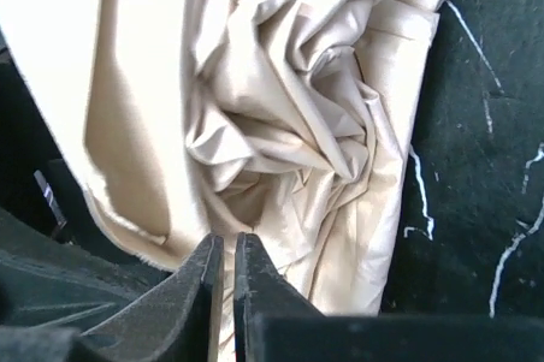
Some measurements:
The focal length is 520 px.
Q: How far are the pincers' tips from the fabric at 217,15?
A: That's about 0.063 m.
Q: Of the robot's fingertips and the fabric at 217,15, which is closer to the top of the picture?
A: The fabric at 217,15 is nearer the top of the picture than the robot's fingertips.
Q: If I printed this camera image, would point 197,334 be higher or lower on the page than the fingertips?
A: Point 197,334 is lower in the camera image.
